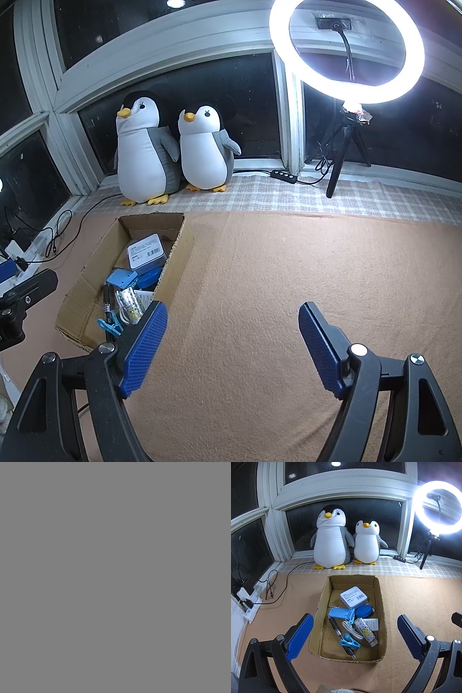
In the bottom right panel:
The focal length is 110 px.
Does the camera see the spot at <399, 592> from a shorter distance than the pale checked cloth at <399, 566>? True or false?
true

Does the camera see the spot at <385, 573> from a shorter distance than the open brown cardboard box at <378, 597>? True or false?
false

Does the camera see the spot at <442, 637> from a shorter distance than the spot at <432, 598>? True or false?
true

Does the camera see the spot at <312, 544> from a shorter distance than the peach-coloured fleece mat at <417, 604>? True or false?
false

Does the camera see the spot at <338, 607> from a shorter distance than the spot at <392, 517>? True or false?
true

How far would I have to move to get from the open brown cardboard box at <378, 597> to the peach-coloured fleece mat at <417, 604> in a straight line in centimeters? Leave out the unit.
15.7

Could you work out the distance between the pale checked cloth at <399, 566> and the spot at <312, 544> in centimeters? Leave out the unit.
43.9

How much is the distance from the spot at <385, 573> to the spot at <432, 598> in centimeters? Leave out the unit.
23.1

